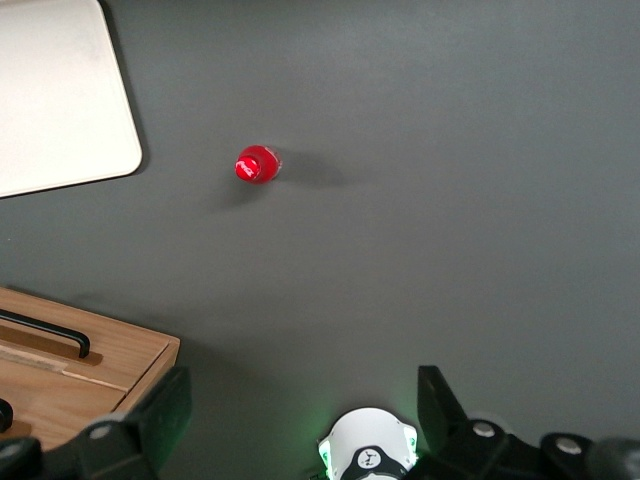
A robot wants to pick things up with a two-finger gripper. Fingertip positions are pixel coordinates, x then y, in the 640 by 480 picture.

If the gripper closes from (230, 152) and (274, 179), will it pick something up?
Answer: Yes

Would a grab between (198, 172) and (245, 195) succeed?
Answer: No

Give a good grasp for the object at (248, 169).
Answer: [[250, 146], [265, 187]]

